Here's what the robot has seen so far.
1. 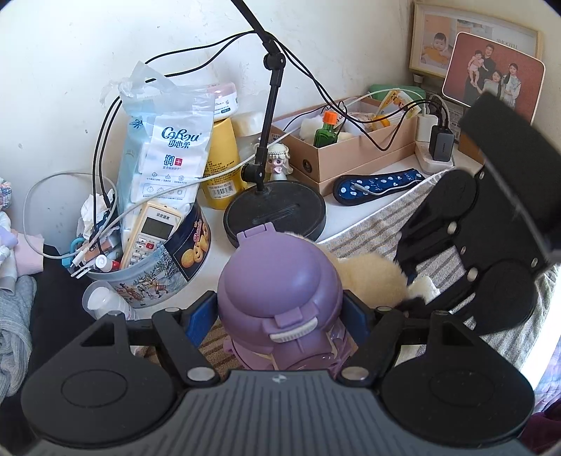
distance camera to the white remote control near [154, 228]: 12.0 in.
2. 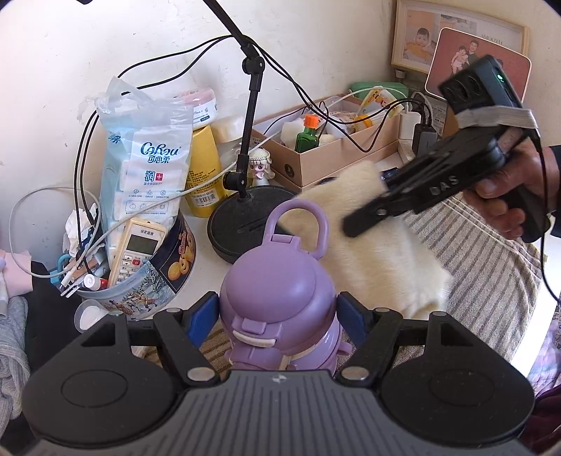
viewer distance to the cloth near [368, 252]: 8.1 in.
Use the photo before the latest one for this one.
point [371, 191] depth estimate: 17.3 in.
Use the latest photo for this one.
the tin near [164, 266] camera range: 12.9 in.
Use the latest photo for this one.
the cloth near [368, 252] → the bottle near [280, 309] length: 4.5 in.
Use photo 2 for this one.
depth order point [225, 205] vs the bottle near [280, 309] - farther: Point [225, 205].
